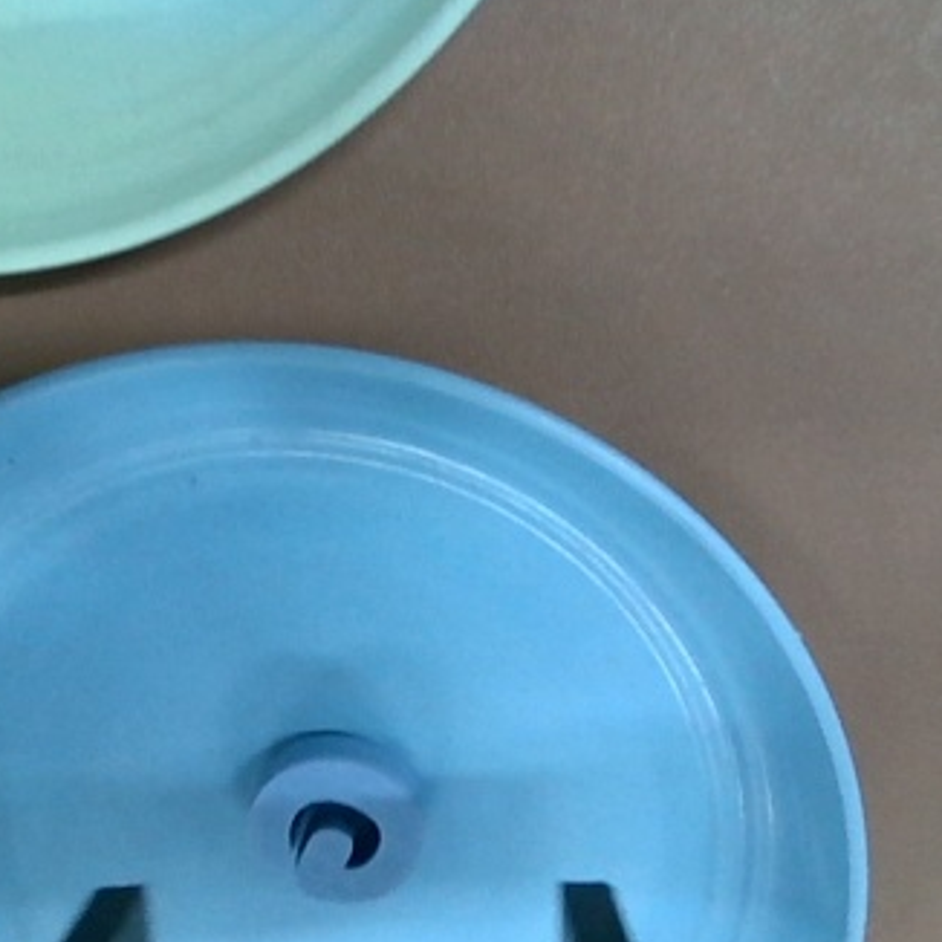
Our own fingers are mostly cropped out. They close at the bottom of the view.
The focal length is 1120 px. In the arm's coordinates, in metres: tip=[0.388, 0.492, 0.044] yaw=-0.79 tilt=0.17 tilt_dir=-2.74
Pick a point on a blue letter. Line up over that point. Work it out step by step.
Blue letter: pixel (333, 819)
Spot straight below the gripper: (375, 817)
Offset right in the picture: about -0.007 m
Offset up in the picture: about -0.001 m
Picture right, in the arm's axes = (cos(yaw), sin(yaw)) = (cos(-0.79), sin(-0.79)) = (0.704, -0.710)
Picture up, in the arm's axes = (-sin(yaw), cos(yaw)) = (0.710, 0.704)
Move = offset right * picture right + offset up * picture up = -0.007 * (0.704, -0.710) + (-0.001) * (0.710, 0.704) = (-0.006, 0.004) m
New position = tip + move = (0.388, 0.492) + (-0.006, 0.004) = (0.382, 0.496) m
Length of the move = sqrt((-0.006)^2 + 0.004^2) = 0.007 m
Lined up before the move (within 0.02 m)? 0.007 < 0.02, so yes
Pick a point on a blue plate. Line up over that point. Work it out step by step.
Blue plate: pixel (15, 663)
Spot straight below the gripper: (375, 817)
Offset right in the picture: about -0.062 m
Offset up in the picture: about 0.027 m
Picture right, in the arm's axes = (cos(yaw), sin(yaw)) = (cos(-0.79), sin(-0.79)) = (0.704, -0.710)
Picture up, in the arm's axes = (-sin(yaw), cos(yaw)) = (0.710, 0.704)
Move = offset right * picture right + offset up * picture up = -0.062 * (0.704, -0.710) + 0.027 * (0.710, 0.704) = (-0.024, 0.063) m
New position = tip + move = (0.388, 0.492) + (-0.024, 0.063) = (0.364, 0.555) m
Length of the move = sqrt((-0.024)^2 + 0.063^2) = 0.067 m
Lined up before the move (within 0.02 m)? 0.067 >= 0.02, so no
